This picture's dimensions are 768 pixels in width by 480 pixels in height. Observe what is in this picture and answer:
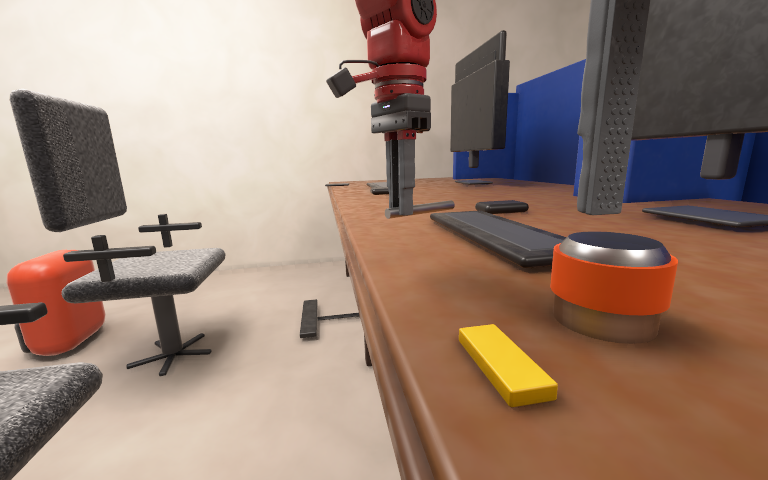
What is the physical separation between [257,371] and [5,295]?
252.3 centimetres

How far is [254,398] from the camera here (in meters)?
1.364

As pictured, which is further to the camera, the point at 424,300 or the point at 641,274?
the point at 424,300

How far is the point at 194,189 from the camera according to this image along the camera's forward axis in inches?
111.42

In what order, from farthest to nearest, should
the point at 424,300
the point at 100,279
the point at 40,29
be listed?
the point at 40,29 → the point at 100,279 → the point at 424,300

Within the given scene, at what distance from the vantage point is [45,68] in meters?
2.468

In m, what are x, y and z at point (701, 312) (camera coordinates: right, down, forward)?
(0.336, 0.077, 0.356)

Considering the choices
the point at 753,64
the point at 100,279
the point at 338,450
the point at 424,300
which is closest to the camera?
the point at 424,300

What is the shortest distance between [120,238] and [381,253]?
10.189ft

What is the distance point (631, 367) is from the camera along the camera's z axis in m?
0.269

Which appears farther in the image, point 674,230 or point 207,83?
point 207,83

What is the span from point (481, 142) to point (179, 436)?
6.085 feet

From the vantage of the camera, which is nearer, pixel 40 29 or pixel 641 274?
pixel 641 274

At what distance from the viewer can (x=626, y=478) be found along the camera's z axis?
0.177 m

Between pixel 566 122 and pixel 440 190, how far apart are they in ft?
3.219

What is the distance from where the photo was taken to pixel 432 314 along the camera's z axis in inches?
14.55

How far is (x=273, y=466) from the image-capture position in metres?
1.057

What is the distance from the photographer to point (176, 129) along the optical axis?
2.707 meters

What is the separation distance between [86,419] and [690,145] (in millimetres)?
2378

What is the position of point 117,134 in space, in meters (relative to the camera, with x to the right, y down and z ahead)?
(-2.089, -0.827, 2.642)

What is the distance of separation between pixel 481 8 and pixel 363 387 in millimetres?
3164

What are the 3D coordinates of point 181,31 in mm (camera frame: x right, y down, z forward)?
(-1542, -1588, 2566)

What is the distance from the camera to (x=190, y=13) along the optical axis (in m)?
2.551
